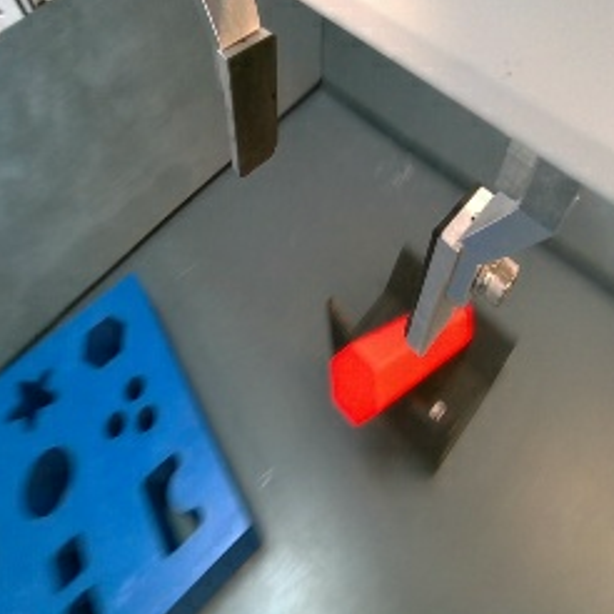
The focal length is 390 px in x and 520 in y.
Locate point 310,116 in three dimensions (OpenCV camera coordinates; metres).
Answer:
(0.005, -0.198, 0.541)

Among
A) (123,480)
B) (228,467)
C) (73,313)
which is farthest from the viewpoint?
(73,313)

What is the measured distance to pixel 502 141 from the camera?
0.421m

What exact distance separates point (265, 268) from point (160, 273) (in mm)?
125

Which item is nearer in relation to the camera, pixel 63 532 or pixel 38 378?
pixel 63 532

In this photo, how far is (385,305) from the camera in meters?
0.392

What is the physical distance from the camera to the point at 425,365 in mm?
282

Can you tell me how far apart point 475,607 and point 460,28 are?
308mm

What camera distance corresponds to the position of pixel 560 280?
388 millimetres

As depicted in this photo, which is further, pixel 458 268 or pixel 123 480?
pixel 123 480

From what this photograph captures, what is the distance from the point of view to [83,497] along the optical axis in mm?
298

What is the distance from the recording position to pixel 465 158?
44.6 centimetres

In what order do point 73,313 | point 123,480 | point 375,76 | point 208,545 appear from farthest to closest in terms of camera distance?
1. point 375,76
2. point 73,313
3. point 123,480
4. point 208,545

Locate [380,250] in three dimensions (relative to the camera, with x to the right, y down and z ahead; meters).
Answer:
(0.081, -0.046, 0.429)

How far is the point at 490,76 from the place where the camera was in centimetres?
6.7

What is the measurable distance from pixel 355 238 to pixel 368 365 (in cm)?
21.9

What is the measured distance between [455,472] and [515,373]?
3.67 inches

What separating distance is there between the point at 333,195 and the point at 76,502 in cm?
34.7

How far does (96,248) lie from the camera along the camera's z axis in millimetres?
447

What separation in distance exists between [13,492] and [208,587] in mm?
168

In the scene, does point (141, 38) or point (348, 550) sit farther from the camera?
point (141, 38)

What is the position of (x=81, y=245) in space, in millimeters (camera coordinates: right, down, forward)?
(-257, -52, 440)

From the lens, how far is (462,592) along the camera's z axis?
287mm
